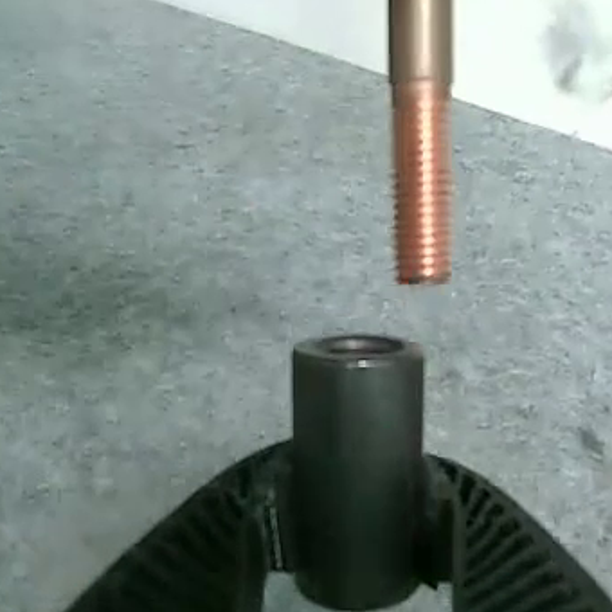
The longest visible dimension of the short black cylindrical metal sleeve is 3.9 cm.
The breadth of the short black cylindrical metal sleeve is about 1.9 cm.
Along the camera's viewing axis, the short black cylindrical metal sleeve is 11.0 cm out.
